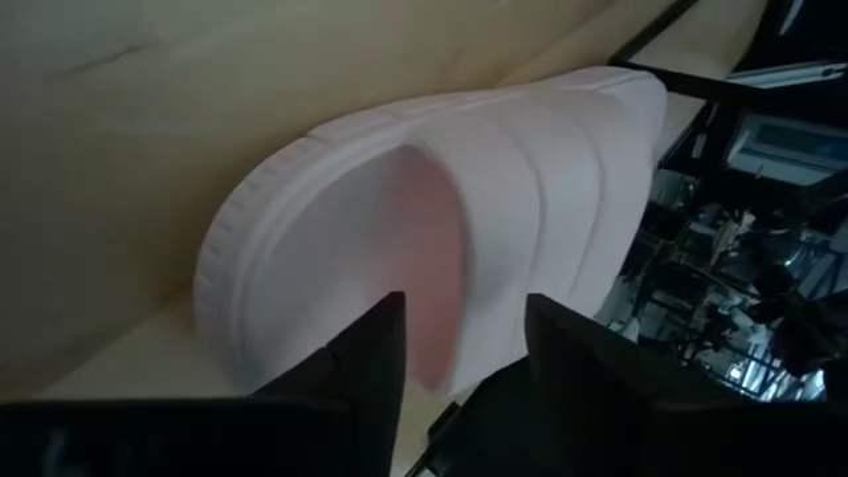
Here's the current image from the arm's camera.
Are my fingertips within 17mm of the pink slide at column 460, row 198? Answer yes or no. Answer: No
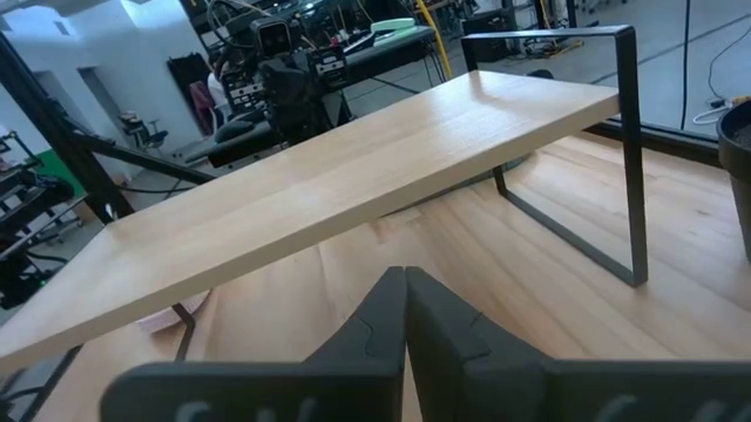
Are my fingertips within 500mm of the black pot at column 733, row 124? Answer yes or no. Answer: Yes
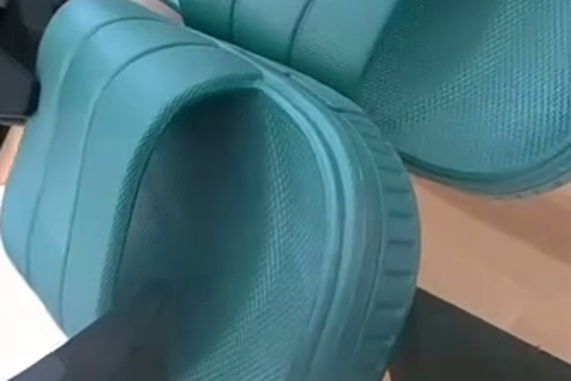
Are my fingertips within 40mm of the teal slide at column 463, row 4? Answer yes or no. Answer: No
